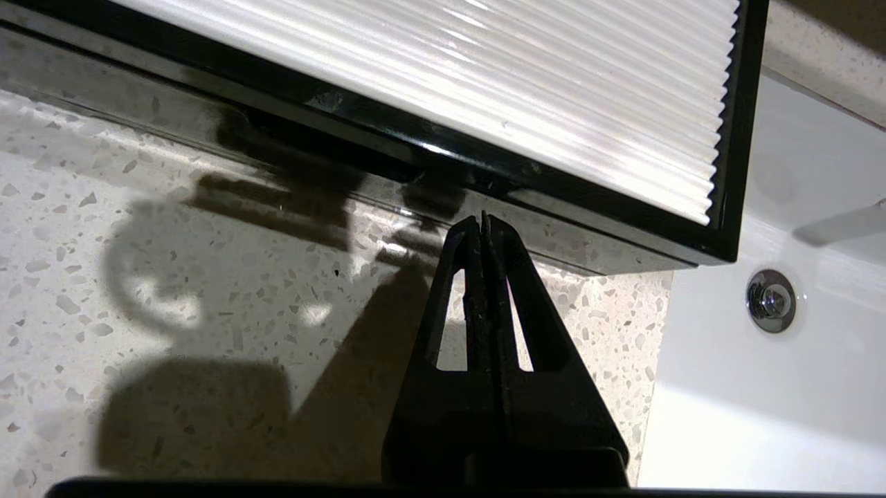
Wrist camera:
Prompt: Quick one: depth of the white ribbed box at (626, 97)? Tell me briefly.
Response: Close to 11.9 cm.

